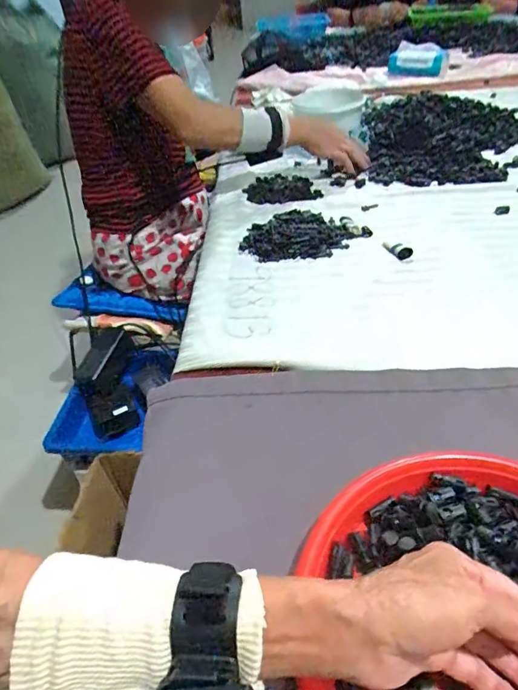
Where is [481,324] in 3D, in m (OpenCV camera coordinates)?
(0.270, -0.025, 0.568)

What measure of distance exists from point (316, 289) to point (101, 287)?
1.946 ft

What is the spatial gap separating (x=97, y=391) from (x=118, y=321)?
0.577 ft

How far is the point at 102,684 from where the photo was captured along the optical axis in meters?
0.25

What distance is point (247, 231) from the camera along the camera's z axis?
752mm

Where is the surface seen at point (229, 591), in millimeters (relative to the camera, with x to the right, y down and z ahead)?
(-16, 136, 258)

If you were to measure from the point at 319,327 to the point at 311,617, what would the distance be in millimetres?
364

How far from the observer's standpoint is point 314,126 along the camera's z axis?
925 millimetres

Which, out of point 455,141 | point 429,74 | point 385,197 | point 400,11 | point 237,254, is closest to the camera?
point 237,254

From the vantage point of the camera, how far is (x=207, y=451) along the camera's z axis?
48.5 centimetres

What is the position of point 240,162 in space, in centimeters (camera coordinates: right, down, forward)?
(-3.6, -35.4, 90.7)

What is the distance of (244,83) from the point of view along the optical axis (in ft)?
4.65

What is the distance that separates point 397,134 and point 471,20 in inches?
43.02

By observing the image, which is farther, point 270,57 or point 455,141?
point 270,57

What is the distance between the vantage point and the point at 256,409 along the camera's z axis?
474mm

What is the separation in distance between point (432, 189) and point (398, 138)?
18.7 centimetres

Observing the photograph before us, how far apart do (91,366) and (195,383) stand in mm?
475

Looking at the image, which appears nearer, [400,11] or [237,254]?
[237,254]

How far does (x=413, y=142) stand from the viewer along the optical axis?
923mm

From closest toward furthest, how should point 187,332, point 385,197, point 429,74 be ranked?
1. point 187,332
2. point 385,197
3. point 429,74

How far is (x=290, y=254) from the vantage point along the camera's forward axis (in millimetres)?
684

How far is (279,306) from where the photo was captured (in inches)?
23.76
